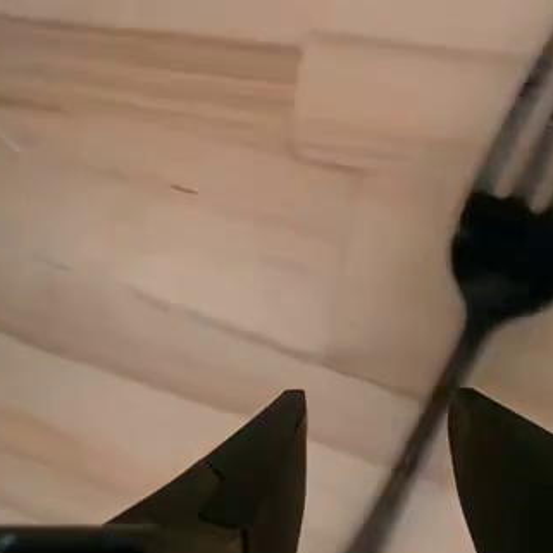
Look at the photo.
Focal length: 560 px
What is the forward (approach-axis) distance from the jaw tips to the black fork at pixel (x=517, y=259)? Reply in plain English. 2.1 centimeters in the pointing direction.
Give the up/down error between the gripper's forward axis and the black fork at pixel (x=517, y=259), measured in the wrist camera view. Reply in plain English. 2.4 centimeters up in the wrist view.
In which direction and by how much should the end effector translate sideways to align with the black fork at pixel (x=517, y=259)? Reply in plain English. Around 3.0 centimeters to the right.
